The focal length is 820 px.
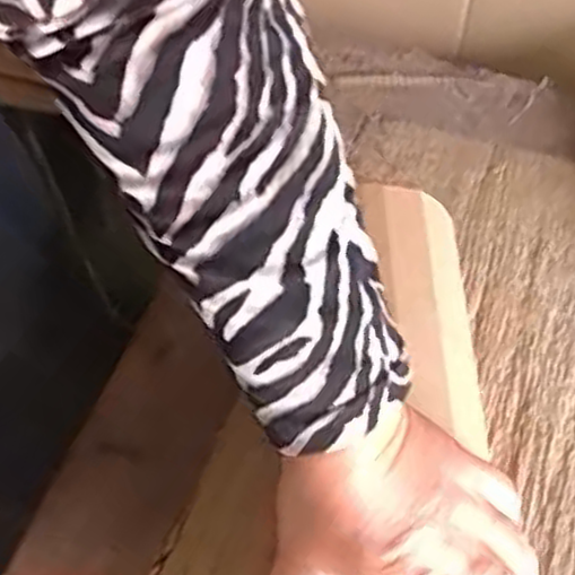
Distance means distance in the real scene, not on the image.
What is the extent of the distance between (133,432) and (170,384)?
3.8 cm

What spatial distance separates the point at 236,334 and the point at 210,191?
61 mm

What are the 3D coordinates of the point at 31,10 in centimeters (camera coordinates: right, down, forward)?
(-8.0, -8.7, 27.4)

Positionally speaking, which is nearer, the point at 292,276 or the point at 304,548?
the point at 292,276

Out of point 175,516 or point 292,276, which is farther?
point 175,516

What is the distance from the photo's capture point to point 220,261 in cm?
32.3

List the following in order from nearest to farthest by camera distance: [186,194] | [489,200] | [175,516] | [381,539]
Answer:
[186,194]
[381,539]
[175,516]
[489,200]

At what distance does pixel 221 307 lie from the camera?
334mm

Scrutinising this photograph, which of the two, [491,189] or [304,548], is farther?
[491,189]

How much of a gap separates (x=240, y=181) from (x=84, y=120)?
62 mm

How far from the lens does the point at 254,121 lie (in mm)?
305

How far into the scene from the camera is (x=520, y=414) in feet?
1.765

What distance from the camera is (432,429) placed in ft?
1.275

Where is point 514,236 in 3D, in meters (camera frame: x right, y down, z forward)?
(0.173, -0.039, 0.614)

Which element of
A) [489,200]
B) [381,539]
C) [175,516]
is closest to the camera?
[381,539]

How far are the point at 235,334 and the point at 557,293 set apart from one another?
1.081ft

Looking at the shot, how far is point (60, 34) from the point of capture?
29.0 centimetres

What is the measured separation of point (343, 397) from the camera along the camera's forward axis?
34.3 centimetres

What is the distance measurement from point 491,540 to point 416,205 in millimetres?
218

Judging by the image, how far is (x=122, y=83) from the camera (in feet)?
0.955

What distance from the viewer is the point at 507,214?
62.4 cm

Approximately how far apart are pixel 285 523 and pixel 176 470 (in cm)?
17.9

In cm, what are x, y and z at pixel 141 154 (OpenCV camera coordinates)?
(-5.2, -4.8, 31.0)
